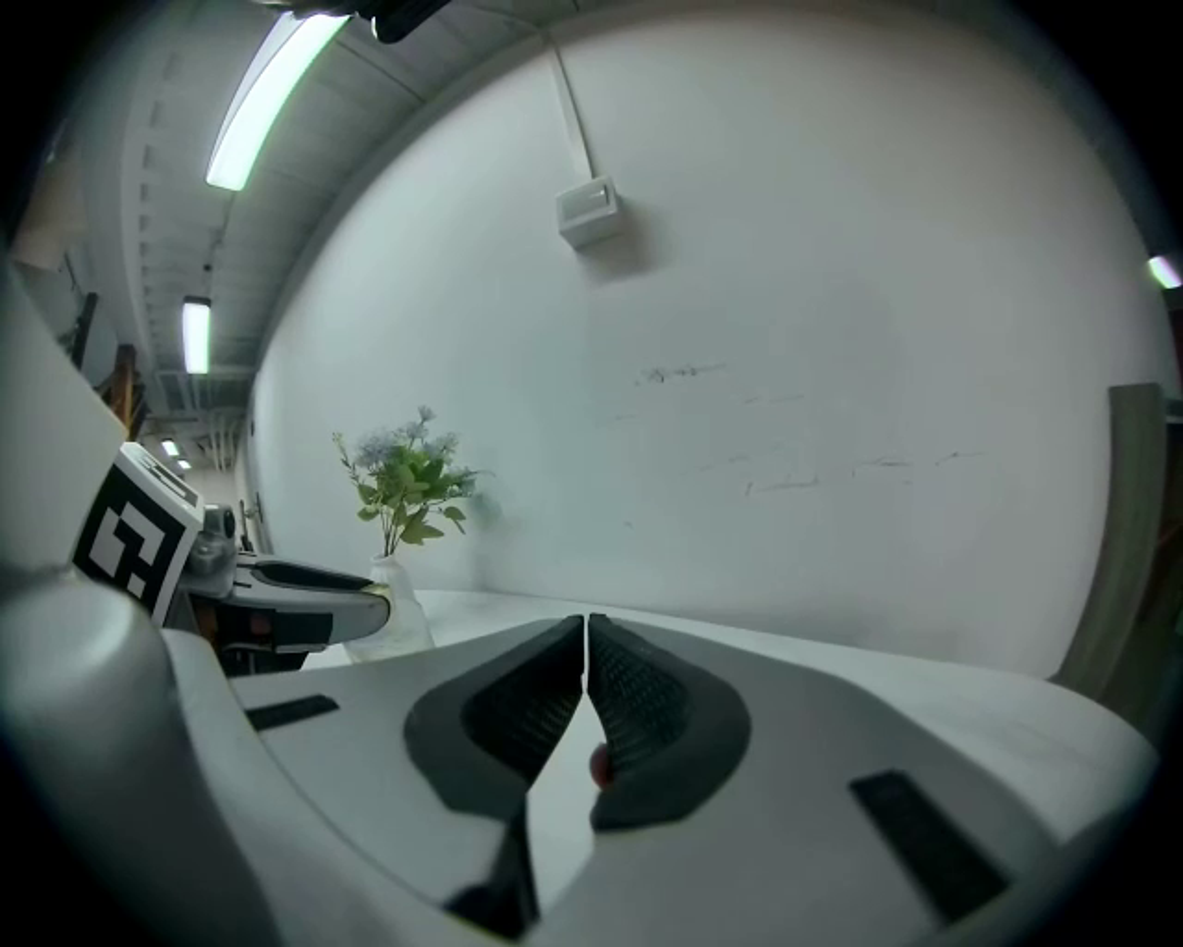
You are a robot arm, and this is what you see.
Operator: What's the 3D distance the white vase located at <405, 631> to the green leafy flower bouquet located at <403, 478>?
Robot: roughly 0.218 m
